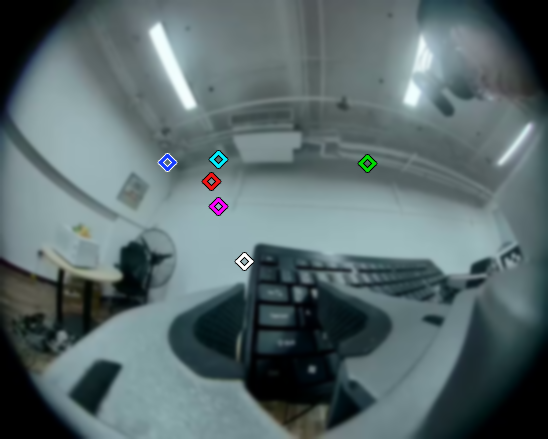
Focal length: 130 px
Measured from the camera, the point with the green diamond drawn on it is 7 feet away.
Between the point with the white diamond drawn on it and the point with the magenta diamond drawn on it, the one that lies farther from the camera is the point with the magenta diamond drawn on it.
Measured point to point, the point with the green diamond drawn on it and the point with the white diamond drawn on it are 9 feet apart.
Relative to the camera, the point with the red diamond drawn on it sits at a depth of 7 feet.
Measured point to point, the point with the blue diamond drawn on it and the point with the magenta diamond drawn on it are 6 feet apart.
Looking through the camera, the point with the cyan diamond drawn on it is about 8 feet away.
